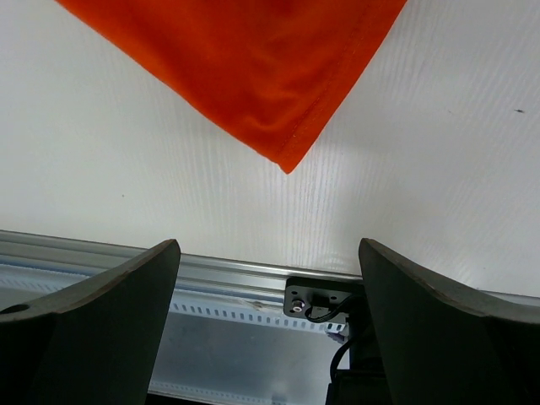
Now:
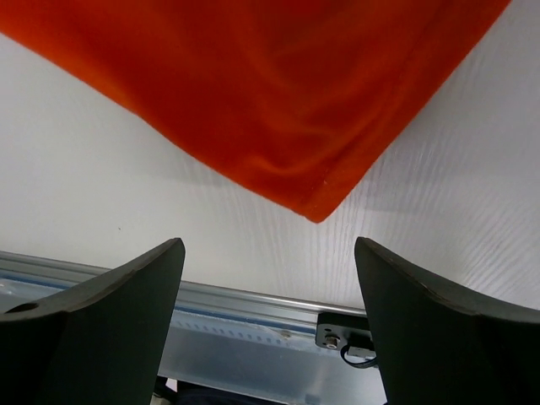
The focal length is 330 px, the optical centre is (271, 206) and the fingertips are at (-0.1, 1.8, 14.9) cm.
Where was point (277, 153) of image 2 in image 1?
[262, 113]
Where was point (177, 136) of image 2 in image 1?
[194, 100]
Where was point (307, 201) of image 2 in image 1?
[281, 151]
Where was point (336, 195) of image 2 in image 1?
[301, 147]
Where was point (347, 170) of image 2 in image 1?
[308, 126]
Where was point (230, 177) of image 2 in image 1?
[229, 132]
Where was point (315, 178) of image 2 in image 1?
[287, 133]
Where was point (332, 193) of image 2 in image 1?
[299, 145]
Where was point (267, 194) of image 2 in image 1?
[254, 146]
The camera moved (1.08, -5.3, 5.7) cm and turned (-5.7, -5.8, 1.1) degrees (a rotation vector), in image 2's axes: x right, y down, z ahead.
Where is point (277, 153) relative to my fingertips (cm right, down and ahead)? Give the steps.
Match in image 1: (262, 113)
Lens distortion: small
Without the rotation = (262, 113) rotated by (5.7, 5.8, -1.1) degrees = (294, 76)
Parallax in y = 76 - 153 = -77 px
Pixels from centre = 76 - 206 = -130 px
Depth = (focal length * move down - pixels from centre * move ahead) / parallax = (330 * (-5.3) - (-130) * 5.7) / (-77) = (-1749 - (-741)) / (-77) = -1008 / (-77) = 13.1 cm
Right of the camera = (x - centre x) * depth / focal length = (277 - 271) * 13.1 / 330 = 0.2 cm
Down from the camera = (y - centre y) * depth / focal length = (153 - 206) * 13.1 / 330 = -2.1 cm
From the fingertips = (right, down, depth) - fingertips = (0.2, -2.1, 13.1) - (-0.1, 1.8, 14.9) = (0.3, -3.9, -1.8) cm
If I closed now, would that point be between the fingertips? no
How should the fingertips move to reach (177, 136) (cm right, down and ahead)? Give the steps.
Match in image 1: (194, 100)
Lens distortion: small
Without the rotation = (194, 100) rotated by (5.7, 5.8, -1.1) degrees = (224, 66)
Parallax in y = 66 - 136 = -70 px
Pixels from centre = 66 - 206 = -140 px
Depth = (focal length * move down - pixels from centre * move ahead) / parallax = (330 * (-5.3) - (-140) * 5.7) / (-70) = (-1749 - (-798)) / (-70) = -951 / (-70) = 13.6 cm
Right of the camera = (x - centre x) * depth / focal length = (177 - 271) * 13.6 / 330 = -3.9 cm
Down from the camera = (y - centre y) * depth / focal length = (136 - 206) * 13.6 / 330 = -2.9 cm
From the fingertips = (right, down, depth) - fingertips = (-3.9, -2.9, 13.6) - (-0.1, 1.8, 14.9) = (-3.8, -4.7, -1.3) cm
If I closed now, would that point be between the fingertips? no
